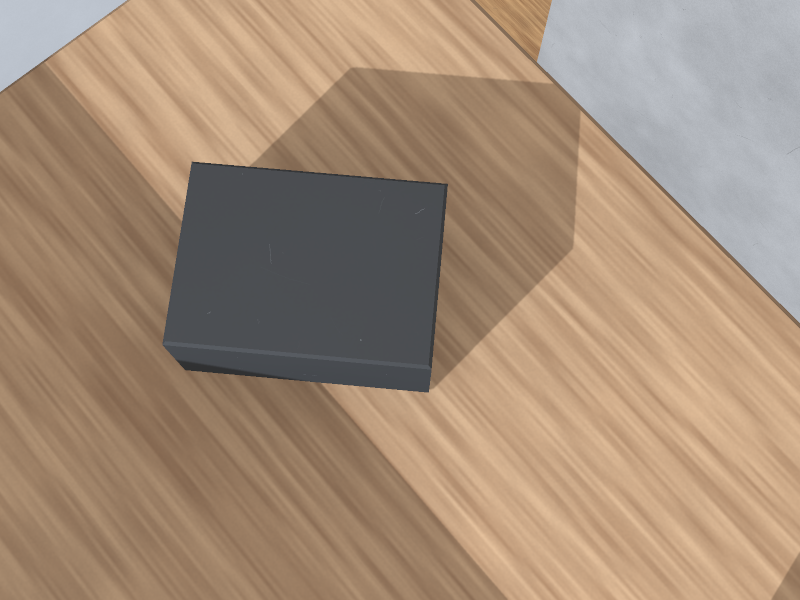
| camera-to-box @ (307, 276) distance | 26 cm. |
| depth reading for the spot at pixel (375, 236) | 26 cm. |
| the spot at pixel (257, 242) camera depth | 26 cm. |
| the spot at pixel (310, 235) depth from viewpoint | 26 cm. |
